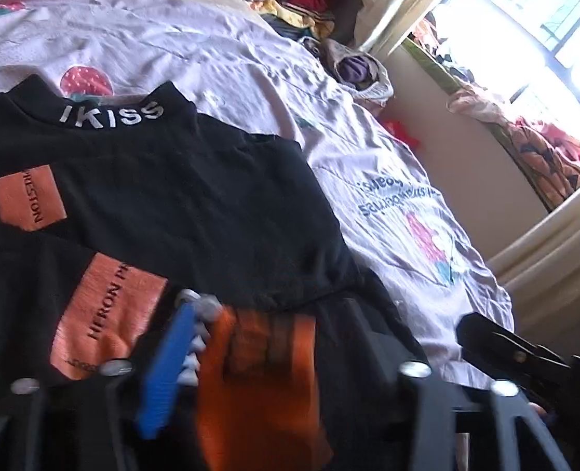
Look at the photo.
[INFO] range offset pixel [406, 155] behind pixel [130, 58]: 29.4 centimeters
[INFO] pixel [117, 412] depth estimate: 5.8 centimeters
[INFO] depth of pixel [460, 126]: 146.5 centimeters
